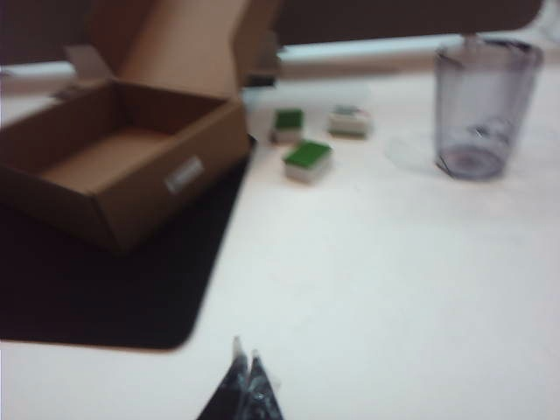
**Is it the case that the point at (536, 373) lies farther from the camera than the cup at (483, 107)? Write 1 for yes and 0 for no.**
0

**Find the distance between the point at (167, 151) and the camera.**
325 mm.

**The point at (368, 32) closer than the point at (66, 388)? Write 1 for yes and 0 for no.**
0

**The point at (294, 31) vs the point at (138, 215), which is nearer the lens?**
The point at (138, 215).

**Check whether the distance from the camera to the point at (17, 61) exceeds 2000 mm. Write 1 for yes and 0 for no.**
0

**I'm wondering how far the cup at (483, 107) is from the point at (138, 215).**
287 mm.

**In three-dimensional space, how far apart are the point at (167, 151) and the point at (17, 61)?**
645 mm.

